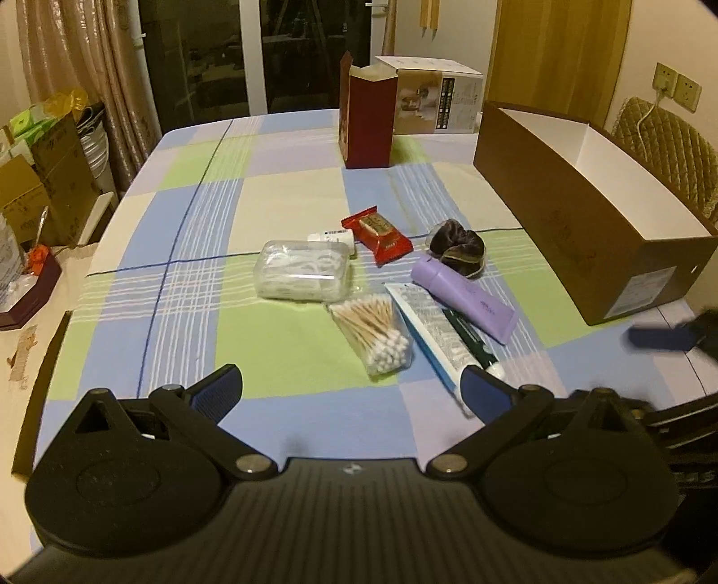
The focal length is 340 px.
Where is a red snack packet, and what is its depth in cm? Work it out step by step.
Position in the image: (377, 233)
Opposite edges: (357, 213), (399, 258)
Size in the image = √((399 - 357)² + (258 - 213)²) = 62 px
Actual size ≈ 6.8 cm
Depth = focal length × actual size / size in the image = 340 × 6.8 / 62 = 37.3 cm
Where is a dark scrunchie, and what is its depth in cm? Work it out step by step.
Position in the image: (458, 246)
Opposite edges: (432, 231), (484, 264)
Size in the image = √((484 - 432)² + (264 - 231)²) = 62 px
Actual size ≈ 6.3 cm
Depth = focal length × actual size / size in the image = 340 × 6.3 / 62 = 34.5 cm
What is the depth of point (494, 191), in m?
0.455
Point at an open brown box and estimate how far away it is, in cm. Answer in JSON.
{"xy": [583, 216], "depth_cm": 27.7}
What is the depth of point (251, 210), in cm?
40.9
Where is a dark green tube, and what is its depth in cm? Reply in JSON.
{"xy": [471, 336], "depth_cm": 26.8}
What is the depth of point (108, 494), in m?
0.040
